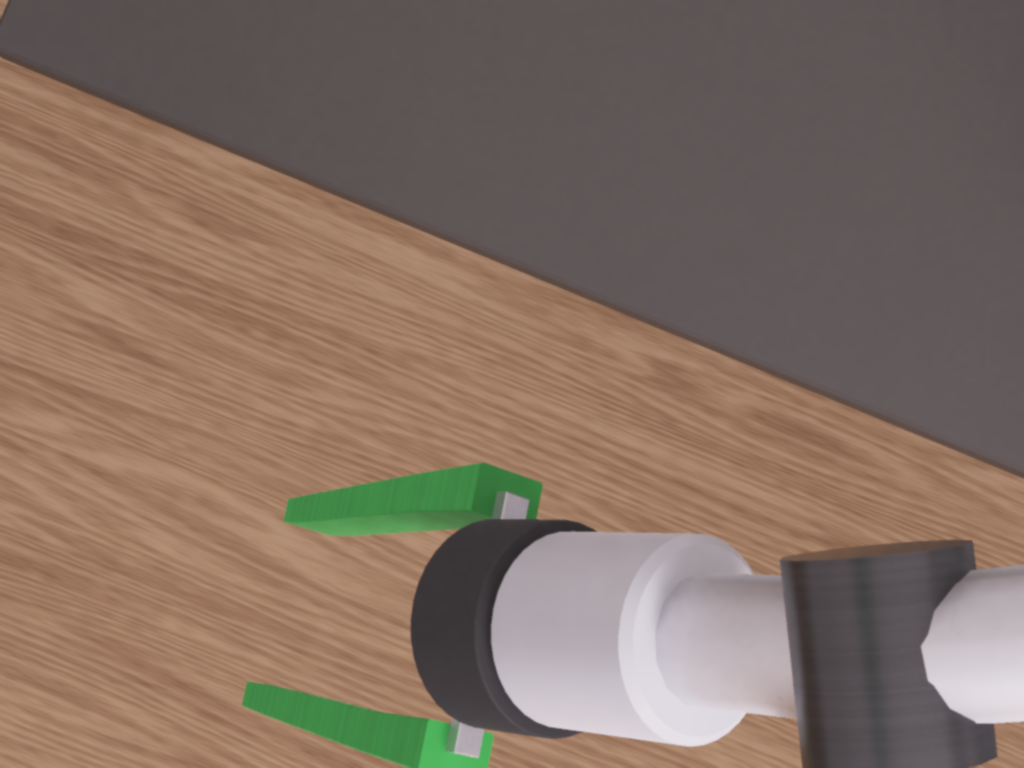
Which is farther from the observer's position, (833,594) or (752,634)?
(752,634)

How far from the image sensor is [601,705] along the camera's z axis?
0.553 metres

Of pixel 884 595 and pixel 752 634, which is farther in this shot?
pixel 752 634

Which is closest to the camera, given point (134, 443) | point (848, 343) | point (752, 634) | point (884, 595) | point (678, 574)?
point (884, 595)

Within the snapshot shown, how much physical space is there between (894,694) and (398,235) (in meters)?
1.317

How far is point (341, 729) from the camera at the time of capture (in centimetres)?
66.1

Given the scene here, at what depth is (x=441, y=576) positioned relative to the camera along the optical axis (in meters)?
0.606

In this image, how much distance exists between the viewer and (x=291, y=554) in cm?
174.4

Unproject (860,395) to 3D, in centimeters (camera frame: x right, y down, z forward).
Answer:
(16.7, 0.6, 89.0)

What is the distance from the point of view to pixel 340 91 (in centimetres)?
89.7

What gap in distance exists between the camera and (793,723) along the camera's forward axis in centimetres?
173.7

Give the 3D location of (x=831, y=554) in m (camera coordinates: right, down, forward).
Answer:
(0.087, 0.046, 0.504)

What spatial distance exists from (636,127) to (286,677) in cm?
97.0

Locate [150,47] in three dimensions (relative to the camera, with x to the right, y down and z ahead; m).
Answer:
(-0.175, -0.163, 0.898)

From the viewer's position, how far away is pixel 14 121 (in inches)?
69.41

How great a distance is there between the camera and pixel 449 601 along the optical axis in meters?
0.597

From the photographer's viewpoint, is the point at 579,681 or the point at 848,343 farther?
the point at 848,343

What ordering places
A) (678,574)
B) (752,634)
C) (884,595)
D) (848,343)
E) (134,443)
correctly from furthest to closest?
(134,443), (848,343), (678,574), (752,634), (884,595)

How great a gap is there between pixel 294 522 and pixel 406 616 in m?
1.025

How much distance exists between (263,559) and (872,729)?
1.309 metres

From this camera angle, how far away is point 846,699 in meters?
0.481

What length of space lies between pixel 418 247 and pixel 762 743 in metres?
0.567

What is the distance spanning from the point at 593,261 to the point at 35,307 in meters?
0.991
